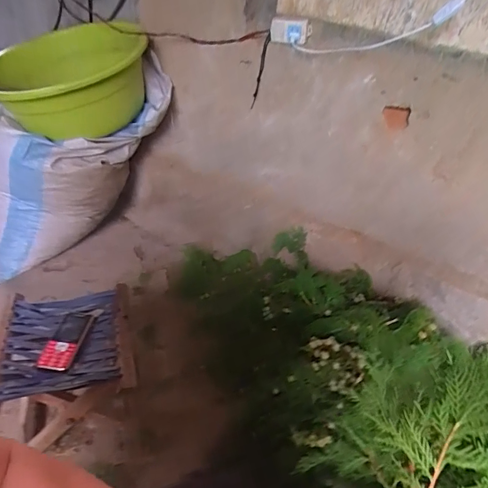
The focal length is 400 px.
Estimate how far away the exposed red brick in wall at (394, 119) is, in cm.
92.7
